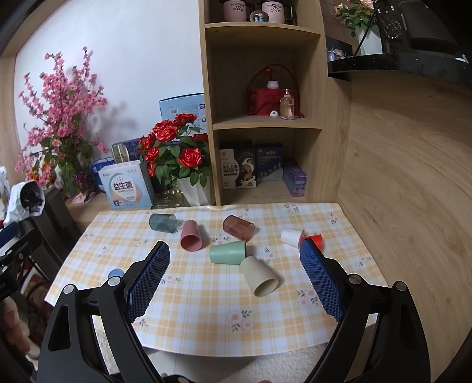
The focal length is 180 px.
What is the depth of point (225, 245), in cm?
49.5
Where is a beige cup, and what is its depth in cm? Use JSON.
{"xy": [260, 275], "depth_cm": 39.7}
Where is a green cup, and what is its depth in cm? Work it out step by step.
Pixel: (228, 252)
Edges: (228, 242), (228, 264)
Apparent size = 264 - 242 = 22 px
Physical size ≈ 6.2 cm
Distance from the camera = focal length * physical size / apparent size = 180 * 6.2 / 22 = 50.7 cm
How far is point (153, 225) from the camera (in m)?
0.621
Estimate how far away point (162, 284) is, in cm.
44.7
